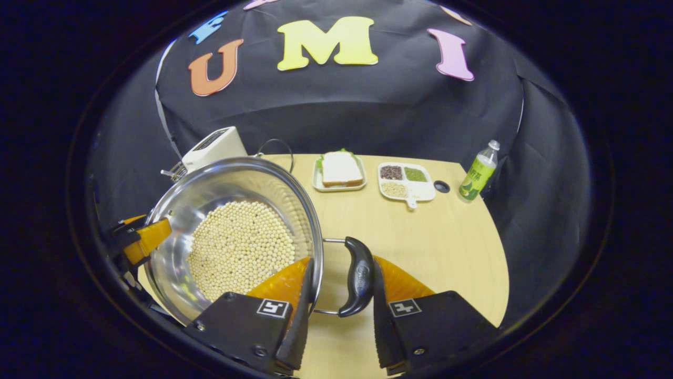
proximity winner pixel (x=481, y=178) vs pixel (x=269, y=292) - Pixel (x=269, y=292)
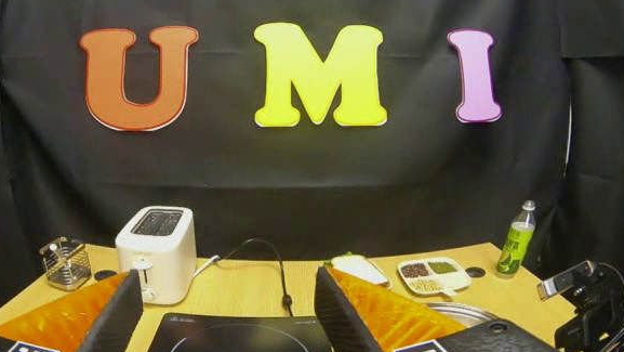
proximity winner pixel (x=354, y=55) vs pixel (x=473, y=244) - Pixel (x=354, y=55)
